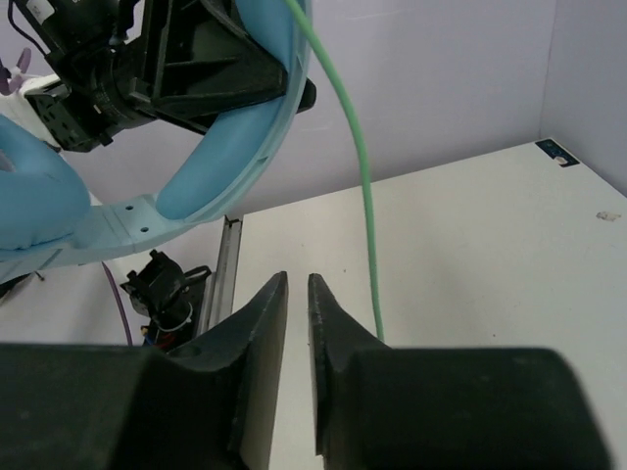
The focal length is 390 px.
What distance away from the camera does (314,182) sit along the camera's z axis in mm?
888

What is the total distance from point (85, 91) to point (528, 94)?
2.661 ft

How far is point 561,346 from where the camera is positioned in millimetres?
482

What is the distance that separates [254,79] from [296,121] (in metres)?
0.618

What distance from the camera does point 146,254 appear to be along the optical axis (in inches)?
22.88

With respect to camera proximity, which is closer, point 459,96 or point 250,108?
point 250,108

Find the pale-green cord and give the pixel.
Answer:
(367, 197)

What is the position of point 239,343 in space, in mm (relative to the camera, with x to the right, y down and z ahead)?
(-16, 22, 81)

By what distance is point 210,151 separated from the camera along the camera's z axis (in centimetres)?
20.9

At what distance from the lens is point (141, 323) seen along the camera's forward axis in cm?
70.6

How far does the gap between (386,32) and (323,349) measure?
74.7 centimetres

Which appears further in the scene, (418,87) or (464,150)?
(464,150)

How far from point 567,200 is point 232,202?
2.204 feet

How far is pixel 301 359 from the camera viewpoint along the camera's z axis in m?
0.564

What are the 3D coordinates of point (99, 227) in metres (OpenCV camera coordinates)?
(-0.106, -0.006, 0.188)

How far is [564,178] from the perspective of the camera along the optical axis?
711mm

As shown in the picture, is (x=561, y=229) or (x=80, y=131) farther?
(x=561, y=229)

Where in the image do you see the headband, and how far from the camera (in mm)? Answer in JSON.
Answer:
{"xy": [245, 127], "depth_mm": 206}

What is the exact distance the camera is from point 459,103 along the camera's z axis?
2.588ft
